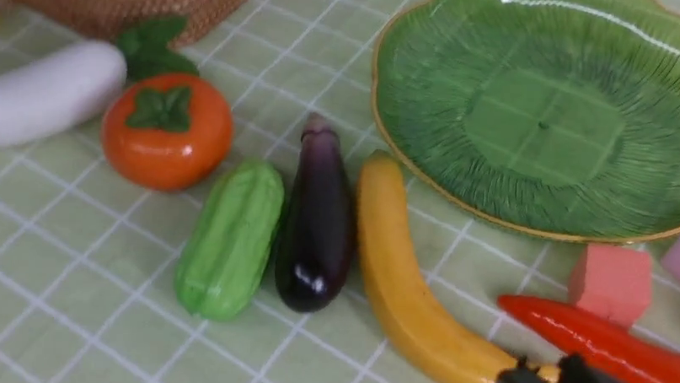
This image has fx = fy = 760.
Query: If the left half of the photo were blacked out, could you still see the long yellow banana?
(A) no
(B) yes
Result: (B)
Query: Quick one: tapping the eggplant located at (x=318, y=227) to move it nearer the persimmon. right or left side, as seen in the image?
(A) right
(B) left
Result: (A)
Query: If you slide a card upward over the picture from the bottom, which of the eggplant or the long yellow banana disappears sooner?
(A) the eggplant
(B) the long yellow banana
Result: (B)
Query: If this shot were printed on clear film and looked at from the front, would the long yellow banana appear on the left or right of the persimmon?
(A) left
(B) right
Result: (B)
